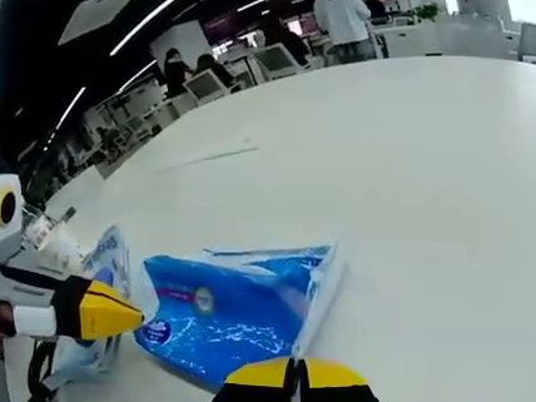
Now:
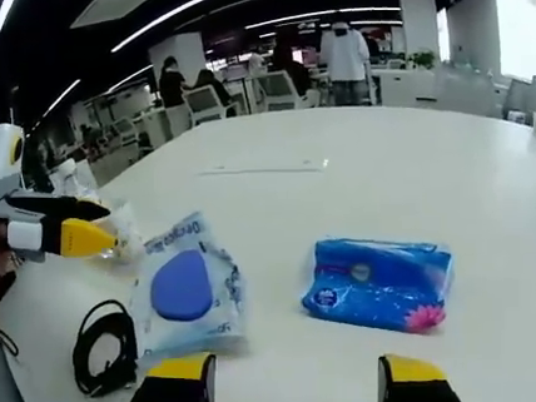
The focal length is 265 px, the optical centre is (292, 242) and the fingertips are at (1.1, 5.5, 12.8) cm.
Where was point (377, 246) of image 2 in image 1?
[231, 260]
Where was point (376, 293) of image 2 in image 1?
[217, 331]
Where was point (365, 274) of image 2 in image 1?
[208, 303]
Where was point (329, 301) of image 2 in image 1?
[160, 336]
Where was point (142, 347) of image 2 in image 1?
[53, 367]
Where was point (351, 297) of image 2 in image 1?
[188, 333]
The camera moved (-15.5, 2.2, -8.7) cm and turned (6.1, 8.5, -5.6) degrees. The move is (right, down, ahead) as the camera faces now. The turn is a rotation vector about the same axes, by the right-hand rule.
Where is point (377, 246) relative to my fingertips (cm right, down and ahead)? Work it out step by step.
Match in image 1: (231, 260)
Lens distortion: small
Corrected for the turn = (231, 260) rotated by (-6.1, -8.5, 5.6) degrees = (184, 282)
Disparity in x = 184 - 377 = -193 px
Pixels from centre = 184 - 292 = -108 px
Depth = (focal length × move right - pixels from centre × move ahead) / disparity = (265 × (-15.5) - (-108) × (-8.7)) / (-193) = (-4107.5 - 939.6) / (-193) = -5047.1 / (-193) = 26.2 cm
Right of the camera ≈ 8.7 cm
Down from the camera ≈ 0.4 cm
From the fingertips = (right, down, depth) - fingertips = (8.7, 0.4, 26.2) - (1.1, 5.5, 12.8) = (7.6, -5.1, 13.4) cm
Between the fingers? no
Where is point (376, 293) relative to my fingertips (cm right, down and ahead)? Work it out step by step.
Match in image 1: (217, 331)
Lens distortion: small
Corrected for the turn = (217, 331) rotated by (-6.1, -8.5, 5.6) degrees = (157, 359)
Disparity in x = 157 - 376 = -219 px
Pixels from centre = 157 - 292 = -135 px
Depth = (focal length × move right - pixels from centre × move ahead) / disparity = (265 × (-15.5) - (-135) × (-8.7)) / (-219) = (-4107.5 - 1174.5) / (-219) = -5282 / (-219) = 24.1 cm
Right of the camera ≈ 8.0 cm
Down from the camera ≈ 4.9 cm
From the fingertips = (right, down, depth) - fingertips = (8.0, 4.9, 24.1) - (1.1, 5.5, 12.8) = (6.9, -0.6, 11.3) cm
Between the fingers? no
